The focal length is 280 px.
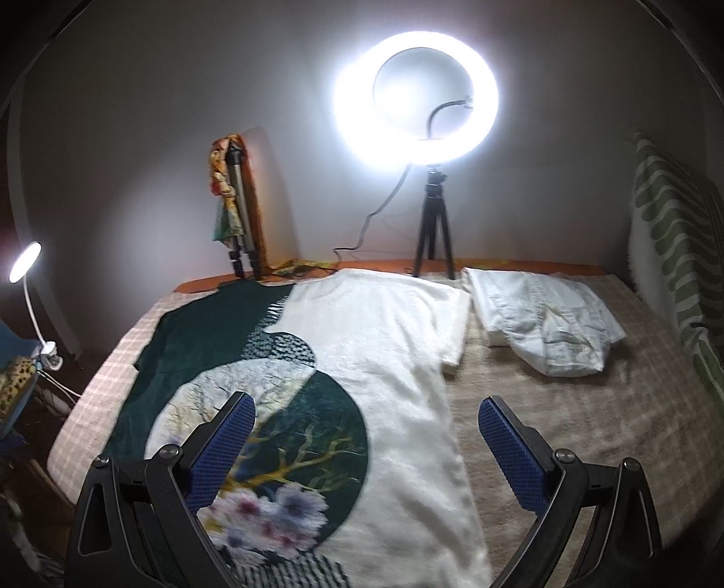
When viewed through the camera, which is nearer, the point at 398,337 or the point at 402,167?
the point at 398,337

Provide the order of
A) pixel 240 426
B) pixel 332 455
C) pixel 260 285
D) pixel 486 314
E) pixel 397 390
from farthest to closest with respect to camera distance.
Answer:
pixel 260 285 > pixel 486 314 > pixel 397 390 > pixel 332 455 > pixel 240 426

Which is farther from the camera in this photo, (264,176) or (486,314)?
(264,176)

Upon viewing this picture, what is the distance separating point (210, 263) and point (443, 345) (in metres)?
0.612

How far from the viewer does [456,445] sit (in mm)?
238

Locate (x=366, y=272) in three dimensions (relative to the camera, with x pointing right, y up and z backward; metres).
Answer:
(0.007, 0.081, -0.531)

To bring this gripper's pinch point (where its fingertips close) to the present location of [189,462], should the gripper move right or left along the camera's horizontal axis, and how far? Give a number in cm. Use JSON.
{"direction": "left", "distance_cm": 5.0}

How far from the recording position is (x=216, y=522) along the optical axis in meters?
0.181

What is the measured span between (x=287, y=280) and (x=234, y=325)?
16.6 centimetres

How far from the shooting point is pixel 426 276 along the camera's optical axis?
52.7 cm

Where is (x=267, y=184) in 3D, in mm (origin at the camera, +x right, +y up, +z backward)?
(-204, 281, -529)

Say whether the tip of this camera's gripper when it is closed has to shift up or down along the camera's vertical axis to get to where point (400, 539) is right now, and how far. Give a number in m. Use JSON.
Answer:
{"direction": "down", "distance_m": 0.148}

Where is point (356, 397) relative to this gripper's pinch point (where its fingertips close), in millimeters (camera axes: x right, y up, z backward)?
(-8, -56, -175)

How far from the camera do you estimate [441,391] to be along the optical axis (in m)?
0.292

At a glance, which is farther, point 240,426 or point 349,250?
point 349,250

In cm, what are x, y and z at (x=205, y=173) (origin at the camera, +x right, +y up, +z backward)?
(-36.6, 33.1, -51.3)

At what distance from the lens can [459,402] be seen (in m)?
0.283

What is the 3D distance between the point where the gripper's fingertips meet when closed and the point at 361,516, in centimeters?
15.0

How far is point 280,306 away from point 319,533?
0.379 m

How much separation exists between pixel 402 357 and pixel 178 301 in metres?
0.549

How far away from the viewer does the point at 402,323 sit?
1.338ft

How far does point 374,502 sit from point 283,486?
0.283 feet

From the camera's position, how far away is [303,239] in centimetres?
59.9

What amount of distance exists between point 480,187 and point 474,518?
1.841 ft

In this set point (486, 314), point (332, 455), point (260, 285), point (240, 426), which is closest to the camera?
point (240, 426)

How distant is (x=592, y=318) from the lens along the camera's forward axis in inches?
12.65

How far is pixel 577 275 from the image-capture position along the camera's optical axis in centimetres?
49.4
